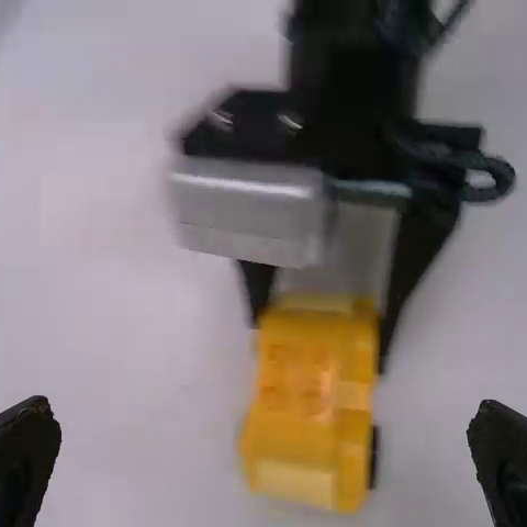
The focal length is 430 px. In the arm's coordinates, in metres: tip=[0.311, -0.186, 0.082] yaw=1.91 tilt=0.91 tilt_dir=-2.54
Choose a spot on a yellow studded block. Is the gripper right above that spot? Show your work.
Yellow studded block: at (307, 428)
Going straight down, the gripper lands at: (322, 435)
Gap right in the image ~ -0.006 m
Gap up in the image ~ 0.002 m
Image right, in the arm's axes = (cos(yaw), sin(yaw)) = (cos(1.91), sin(1.91)) = (-0.333, 0.943)
Image up, in the arm's axes = (-sin(yaw), cos(yaw)) = (-0.943, -0.333)
Move = gap right * image right + gap up * image up = -0.006 * (-0.333, 0.943) + 0.002 * (-0.943, -0.333) = (0.000, -0.006) m
Target = tip + move = (0.311, -0.186) + (0.000, -0.006) = (0.311, -0.192) m
Distance to move = sqrt(0.000**2 + (-0.006)**2) = 0.006 m
Lined up (within 0.02 m)? 0.006 < 0.02, so yes
